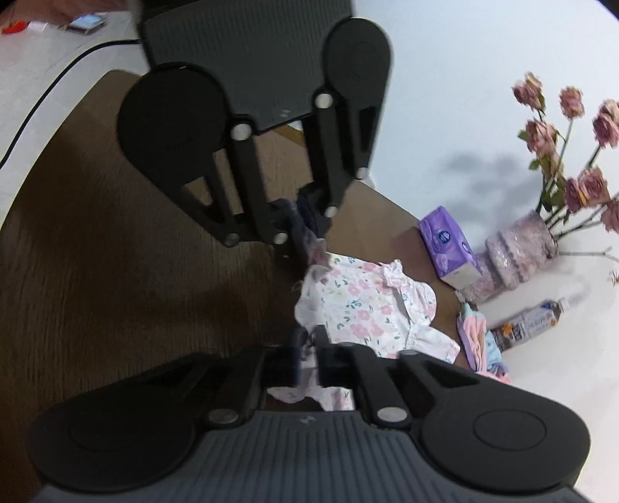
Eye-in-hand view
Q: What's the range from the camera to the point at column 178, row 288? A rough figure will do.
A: Approximately 16 centimetres
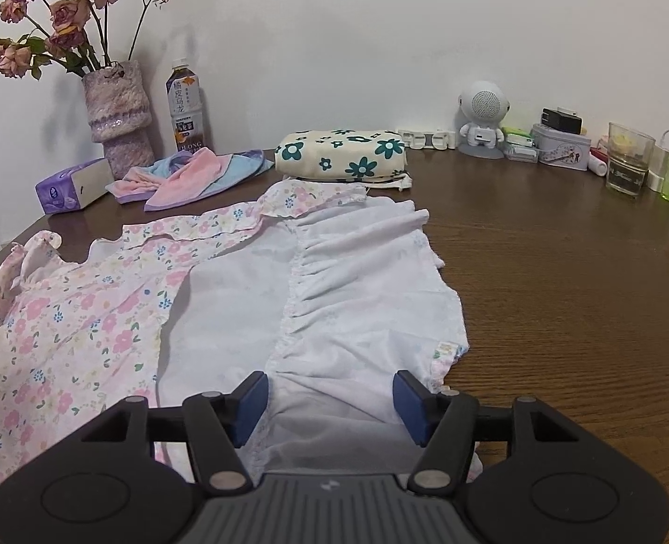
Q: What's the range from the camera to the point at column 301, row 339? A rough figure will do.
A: Approximately 17 centimetres
